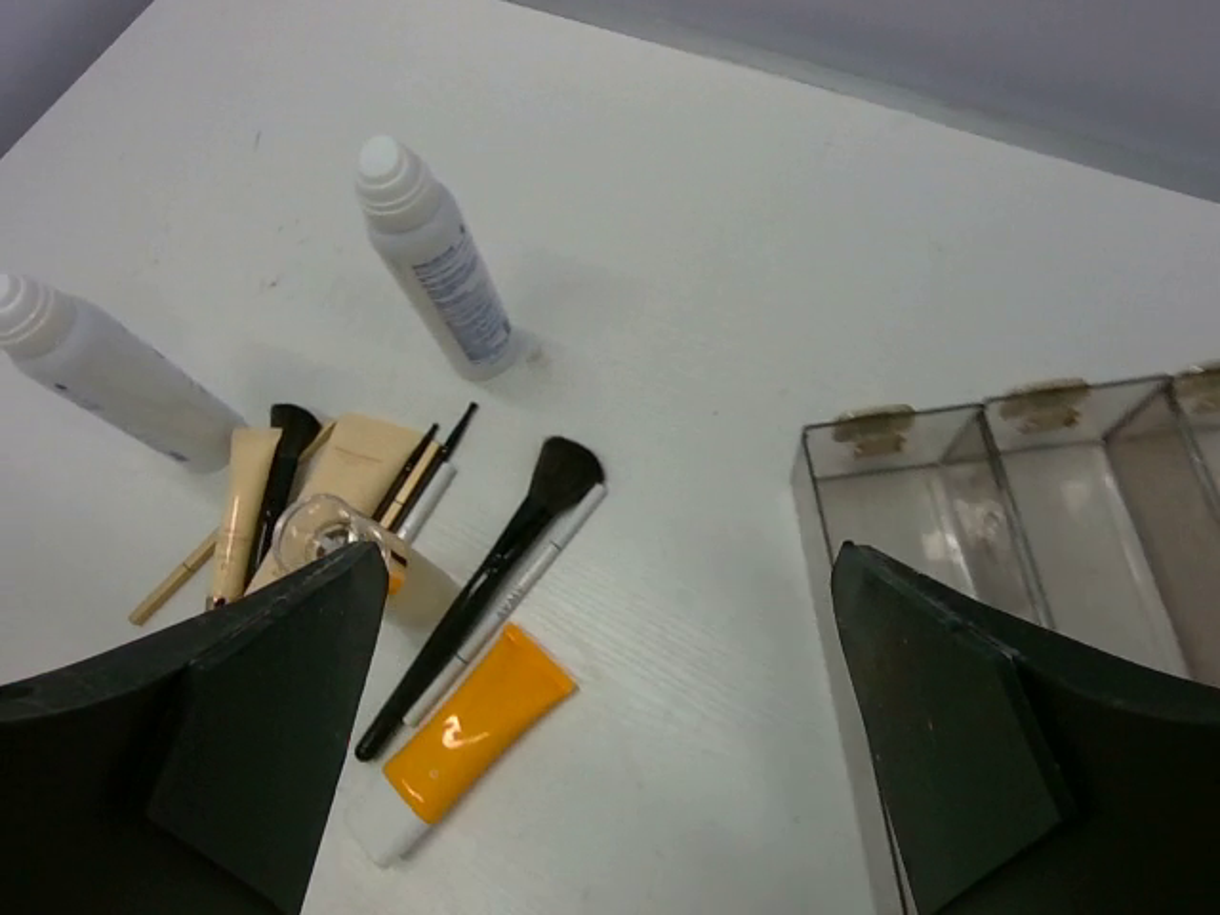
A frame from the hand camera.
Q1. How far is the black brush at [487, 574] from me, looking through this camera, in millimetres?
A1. It's about 384mm away.

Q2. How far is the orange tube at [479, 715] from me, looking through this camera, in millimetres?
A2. It's about 351mm away.

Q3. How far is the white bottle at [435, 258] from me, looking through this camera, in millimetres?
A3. It's about 338mm away.

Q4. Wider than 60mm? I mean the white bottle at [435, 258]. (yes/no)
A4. No

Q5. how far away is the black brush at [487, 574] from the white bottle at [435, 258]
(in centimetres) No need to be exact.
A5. Estimated: 16cm.

